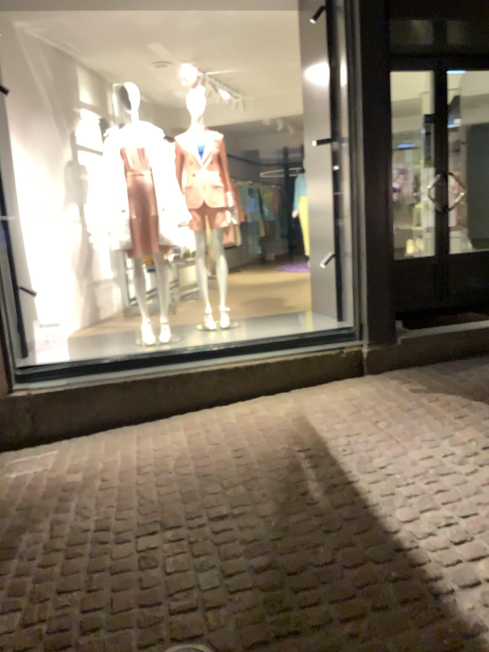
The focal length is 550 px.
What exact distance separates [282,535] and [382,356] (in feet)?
6.72

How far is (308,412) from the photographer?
352 cm

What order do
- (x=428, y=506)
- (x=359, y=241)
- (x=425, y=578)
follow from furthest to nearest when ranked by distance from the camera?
(x=359, y=241)
(x=428, y=506)
(x=425, y=578)

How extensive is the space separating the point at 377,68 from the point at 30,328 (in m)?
3.03

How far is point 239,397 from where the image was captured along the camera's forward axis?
3.91 meters

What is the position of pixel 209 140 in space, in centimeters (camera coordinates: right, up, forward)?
(-28, 146, 446)

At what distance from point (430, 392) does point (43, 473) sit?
8.06 ft

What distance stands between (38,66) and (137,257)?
6.41ft

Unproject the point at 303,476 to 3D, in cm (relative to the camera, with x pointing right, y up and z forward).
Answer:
(30, -79, 274)

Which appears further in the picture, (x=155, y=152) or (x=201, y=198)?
(x=201, y=198)

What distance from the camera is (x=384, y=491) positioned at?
2.50m

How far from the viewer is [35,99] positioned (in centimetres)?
450

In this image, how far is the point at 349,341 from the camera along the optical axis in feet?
13.5

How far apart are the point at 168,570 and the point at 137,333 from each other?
2.21m

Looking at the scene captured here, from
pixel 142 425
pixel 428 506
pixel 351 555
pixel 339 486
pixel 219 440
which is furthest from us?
pixel 142 425

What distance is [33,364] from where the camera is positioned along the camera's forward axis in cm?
373

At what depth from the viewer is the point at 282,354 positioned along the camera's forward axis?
156 inches

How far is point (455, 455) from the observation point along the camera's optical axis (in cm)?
273

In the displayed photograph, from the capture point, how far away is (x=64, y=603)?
80.6 inches

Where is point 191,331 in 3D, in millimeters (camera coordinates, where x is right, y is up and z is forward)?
(-415, -97, 4332)

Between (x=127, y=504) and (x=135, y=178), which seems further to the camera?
(x=135, y=178)

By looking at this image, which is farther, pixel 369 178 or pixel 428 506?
pixel 369 178

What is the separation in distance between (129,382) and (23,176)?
193 cm
